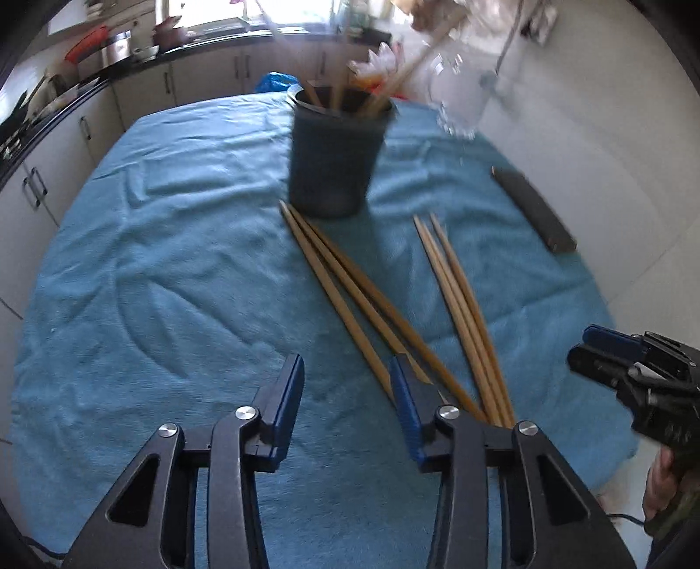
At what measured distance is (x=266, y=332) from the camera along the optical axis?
169 millimetres

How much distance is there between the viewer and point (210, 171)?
0.815 ft

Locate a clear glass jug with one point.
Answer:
[460, 96]

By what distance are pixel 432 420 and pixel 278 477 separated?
104 mm

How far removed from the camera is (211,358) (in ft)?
0.500

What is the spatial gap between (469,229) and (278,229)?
190mm

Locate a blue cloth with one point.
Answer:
(153, 272)

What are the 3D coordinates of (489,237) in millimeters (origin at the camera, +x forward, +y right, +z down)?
(257, 152, -59)

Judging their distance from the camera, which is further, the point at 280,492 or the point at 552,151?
the point at 552,151

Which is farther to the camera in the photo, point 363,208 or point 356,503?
point 363,208

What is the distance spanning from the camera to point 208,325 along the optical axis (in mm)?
163

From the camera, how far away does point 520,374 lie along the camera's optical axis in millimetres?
176

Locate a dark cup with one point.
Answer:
(335, 162)

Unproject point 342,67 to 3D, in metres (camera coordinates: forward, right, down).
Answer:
(1.000, -0.028, -1.124)

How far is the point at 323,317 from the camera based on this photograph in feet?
0.592

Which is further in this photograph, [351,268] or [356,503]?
[351,268]

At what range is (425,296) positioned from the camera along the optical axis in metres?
0.202

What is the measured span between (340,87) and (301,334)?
19.6 cm

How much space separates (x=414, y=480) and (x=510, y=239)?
26.3 cm

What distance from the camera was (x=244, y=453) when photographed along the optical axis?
60mm
